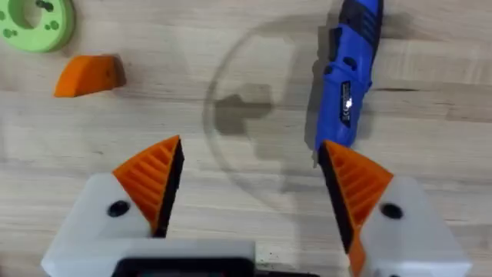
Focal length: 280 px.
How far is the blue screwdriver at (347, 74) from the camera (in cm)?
29.8
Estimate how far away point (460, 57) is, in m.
0.33
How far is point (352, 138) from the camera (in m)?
0.32
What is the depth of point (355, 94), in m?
0.30
